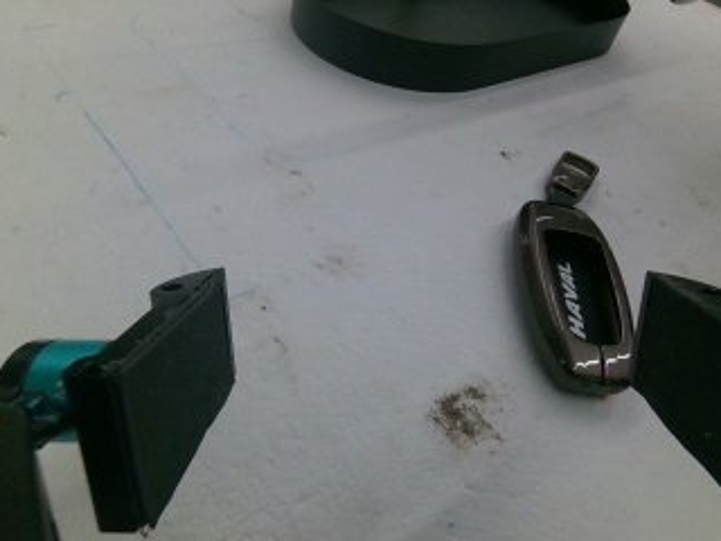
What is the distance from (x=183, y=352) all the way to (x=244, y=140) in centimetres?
17.1

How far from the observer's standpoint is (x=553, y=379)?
6.65 inches

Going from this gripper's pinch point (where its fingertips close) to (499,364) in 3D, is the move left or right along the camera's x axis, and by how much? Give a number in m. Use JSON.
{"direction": "right", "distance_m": 0.034}

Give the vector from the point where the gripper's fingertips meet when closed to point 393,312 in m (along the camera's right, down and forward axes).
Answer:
(-0.003, 0.008, 0.065)

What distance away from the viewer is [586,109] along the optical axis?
31.3 centimetres

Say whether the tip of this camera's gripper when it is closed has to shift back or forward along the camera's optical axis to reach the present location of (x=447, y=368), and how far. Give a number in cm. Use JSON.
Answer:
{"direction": "forward", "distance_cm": 5.3}

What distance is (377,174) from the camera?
0.754 ft

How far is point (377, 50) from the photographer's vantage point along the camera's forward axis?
0.274m

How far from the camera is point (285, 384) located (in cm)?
15.3

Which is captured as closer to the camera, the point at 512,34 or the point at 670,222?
the point at 670,222

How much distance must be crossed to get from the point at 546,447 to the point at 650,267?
0.115 m

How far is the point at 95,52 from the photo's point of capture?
10.29 inches

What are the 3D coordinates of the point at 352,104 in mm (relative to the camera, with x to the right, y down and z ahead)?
(-4, -90, 267)

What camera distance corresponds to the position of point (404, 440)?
14.6 centimetres

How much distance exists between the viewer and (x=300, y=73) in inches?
11.08

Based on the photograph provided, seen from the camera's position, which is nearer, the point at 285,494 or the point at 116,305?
the point at 285,494

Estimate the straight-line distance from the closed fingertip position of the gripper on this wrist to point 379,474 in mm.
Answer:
57

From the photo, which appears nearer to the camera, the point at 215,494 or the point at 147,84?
the point at 215,494

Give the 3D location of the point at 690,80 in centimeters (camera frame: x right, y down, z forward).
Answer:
(26.8, -15.5, 38.1)

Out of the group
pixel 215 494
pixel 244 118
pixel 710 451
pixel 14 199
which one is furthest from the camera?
pixel 244 118

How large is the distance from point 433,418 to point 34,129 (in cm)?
20.3

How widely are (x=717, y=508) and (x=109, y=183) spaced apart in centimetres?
24.4

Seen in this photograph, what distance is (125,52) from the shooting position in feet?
0.873

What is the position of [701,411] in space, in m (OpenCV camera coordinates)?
(0.054, 0.022, 0.075)

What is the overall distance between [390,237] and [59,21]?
22.9 centimetres

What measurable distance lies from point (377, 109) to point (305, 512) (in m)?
0.208

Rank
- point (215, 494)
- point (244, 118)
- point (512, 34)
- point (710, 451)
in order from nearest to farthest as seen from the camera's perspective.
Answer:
point (710, 451) → point (215, 494) → point (244, 118) → point (512, 34)
